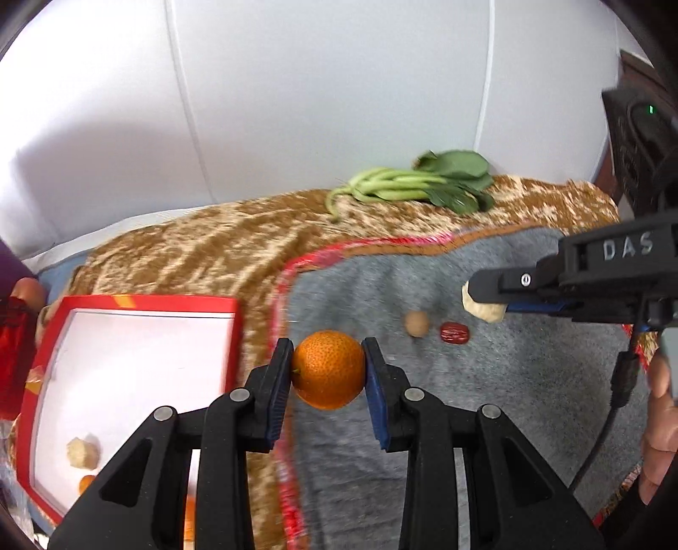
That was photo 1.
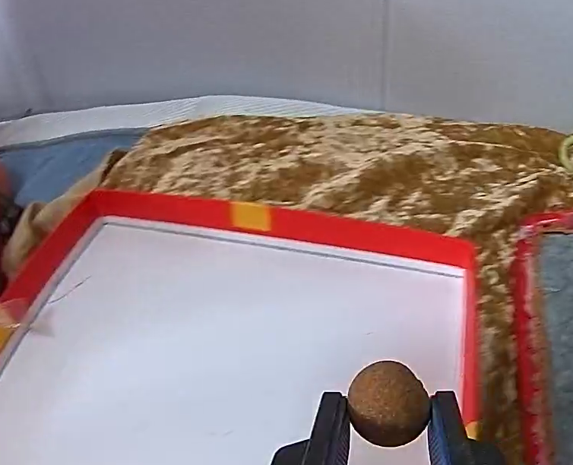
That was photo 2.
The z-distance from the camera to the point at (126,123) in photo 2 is 43 cm.
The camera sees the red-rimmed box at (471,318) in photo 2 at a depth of 22 cm.
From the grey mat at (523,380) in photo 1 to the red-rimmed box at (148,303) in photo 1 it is 36 cm.
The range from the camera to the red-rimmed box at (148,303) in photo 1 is 21 cm.
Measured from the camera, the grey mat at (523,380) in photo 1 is 17 cm away.
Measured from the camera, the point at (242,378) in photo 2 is 23 cm away.
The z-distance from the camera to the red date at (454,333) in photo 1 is 20 cm.
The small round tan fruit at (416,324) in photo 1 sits 20 cm from the camera.
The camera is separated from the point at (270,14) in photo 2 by 38 cm.
